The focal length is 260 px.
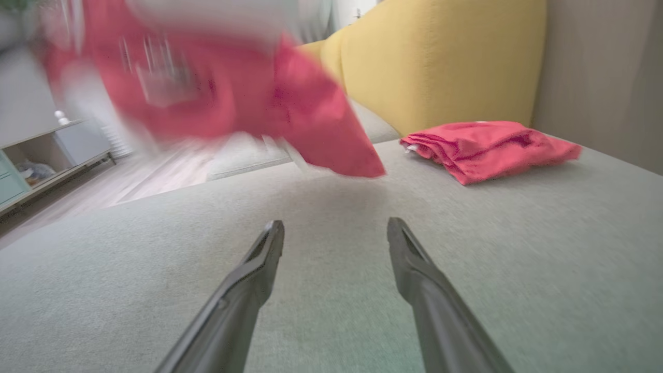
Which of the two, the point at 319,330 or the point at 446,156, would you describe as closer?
the point at 319,330

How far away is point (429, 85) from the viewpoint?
1.896 feet

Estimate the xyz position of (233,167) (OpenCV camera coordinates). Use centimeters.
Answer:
(-25.4, -10.2, 65.7)

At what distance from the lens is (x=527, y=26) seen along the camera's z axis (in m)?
0.520

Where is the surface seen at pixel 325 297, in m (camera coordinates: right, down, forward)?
(-0.005, 0.072, 0.204)

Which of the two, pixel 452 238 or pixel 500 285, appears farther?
pixel 452 238

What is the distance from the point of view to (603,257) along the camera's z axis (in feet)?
0.629

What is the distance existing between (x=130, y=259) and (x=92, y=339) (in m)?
0.099

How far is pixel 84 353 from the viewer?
20.1 centimetres

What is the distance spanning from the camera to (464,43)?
52.8cm

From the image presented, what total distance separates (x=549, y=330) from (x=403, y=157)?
28.2 centimetres

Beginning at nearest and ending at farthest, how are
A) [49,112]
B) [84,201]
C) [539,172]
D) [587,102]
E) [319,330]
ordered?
1. [319,330]
2. [539,172]
3. [587,102]
4. [84,201]
5. [49,112]

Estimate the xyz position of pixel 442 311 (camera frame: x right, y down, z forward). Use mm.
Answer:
(29, 27, 67)

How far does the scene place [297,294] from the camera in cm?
21.0

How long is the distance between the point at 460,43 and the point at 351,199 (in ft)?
1.544

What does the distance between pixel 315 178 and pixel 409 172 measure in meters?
0.132

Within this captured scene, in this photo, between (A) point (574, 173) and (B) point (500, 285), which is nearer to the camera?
(B) point (500, 285)

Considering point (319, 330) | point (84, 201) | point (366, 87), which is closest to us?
point (319, 330)

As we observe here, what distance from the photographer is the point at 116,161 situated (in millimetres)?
2690

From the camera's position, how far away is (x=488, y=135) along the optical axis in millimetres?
304

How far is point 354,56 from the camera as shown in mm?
1153

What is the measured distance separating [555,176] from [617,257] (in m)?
0.126

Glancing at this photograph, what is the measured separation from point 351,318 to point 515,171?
0.251 metres
